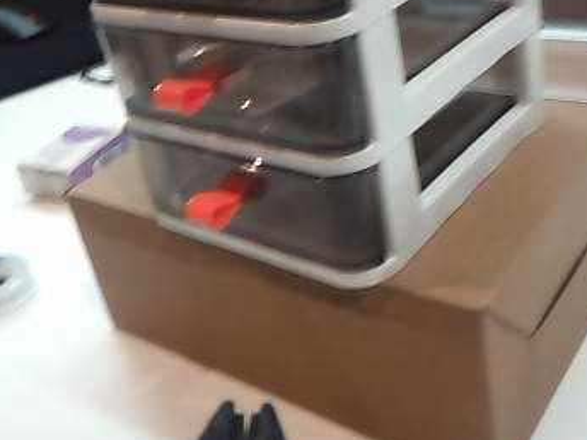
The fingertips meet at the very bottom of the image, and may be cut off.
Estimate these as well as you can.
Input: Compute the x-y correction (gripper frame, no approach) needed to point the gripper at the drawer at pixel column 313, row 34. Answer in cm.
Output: You'd move 0.2 cm right and 2.2 cm down.
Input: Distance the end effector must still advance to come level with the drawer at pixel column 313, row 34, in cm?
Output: Around 16.9 cm forward.
